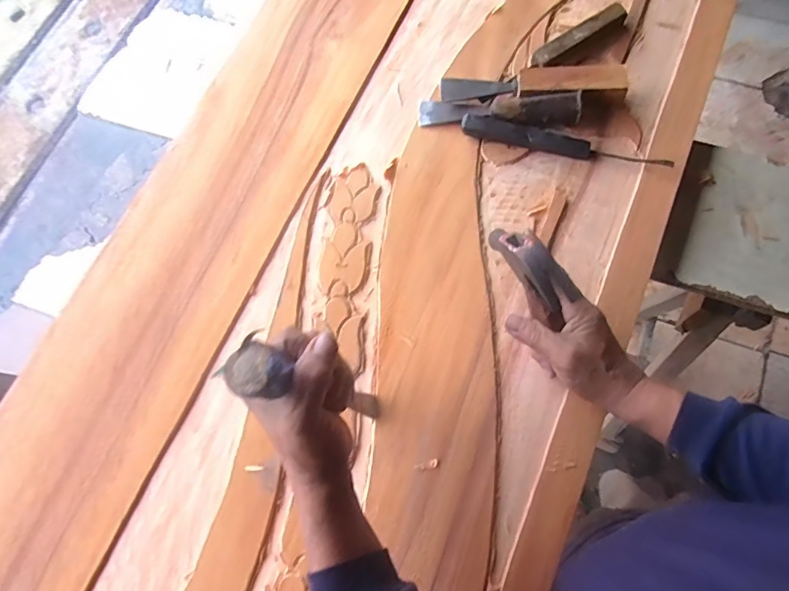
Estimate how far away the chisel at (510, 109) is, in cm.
56.8
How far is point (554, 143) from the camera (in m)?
0.549
